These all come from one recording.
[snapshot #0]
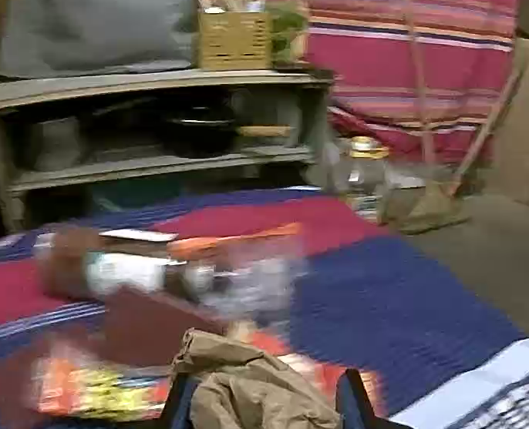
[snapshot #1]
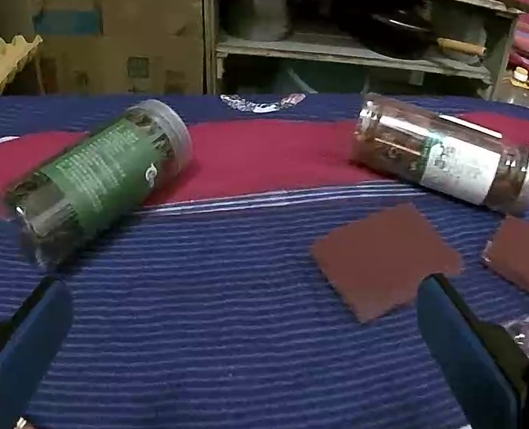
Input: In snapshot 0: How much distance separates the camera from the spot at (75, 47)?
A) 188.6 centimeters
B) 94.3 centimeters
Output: B
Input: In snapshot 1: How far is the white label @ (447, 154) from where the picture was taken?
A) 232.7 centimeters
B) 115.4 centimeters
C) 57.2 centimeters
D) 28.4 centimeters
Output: D
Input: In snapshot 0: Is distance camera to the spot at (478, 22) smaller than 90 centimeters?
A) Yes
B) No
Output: B
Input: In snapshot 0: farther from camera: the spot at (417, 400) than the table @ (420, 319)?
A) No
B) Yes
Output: A
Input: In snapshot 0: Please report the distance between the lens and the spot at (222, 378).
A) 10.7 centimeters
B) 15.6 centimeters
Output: A
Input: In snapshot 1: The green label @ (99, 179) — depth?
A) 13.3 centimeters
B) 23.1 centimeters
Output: B
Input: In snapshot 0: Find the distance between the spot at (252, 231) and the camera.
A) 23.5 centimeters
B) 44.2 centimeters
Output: B
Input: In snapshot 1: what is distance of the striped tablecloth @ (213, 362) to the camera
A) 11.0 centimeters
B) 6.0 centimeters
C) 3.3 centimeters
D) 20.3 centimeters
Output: D
